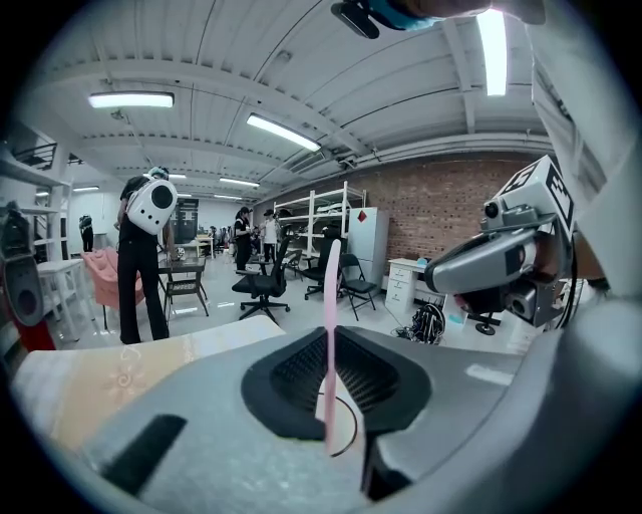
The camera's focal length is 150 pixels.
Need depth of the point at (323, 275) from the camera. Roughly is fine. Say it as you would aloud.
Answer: two hundred thirty-four centimetres
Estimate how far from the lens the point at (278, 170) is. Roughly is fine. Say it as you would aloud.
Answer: three hundred ninety-one centimetres
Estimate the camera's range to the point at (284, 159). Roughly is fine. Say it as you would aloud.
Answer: three hundred fifty centimetres
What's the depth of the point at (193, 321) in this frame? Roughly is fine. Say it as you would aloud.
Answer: one hundred thirty-seven centimetres
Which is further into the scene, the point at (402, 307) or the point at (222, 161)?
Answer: the point at (222, 161)
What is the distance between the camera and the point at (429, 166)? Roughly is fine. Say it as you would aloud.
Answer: two hundred nine centimetres
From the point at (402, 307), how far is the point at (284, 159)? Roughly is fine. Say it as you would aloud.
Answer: four hundred twenty-four centimetres
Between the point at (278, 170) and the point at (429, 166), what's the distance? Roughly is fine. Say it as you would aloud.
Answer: three hundred seventy-four centimetres
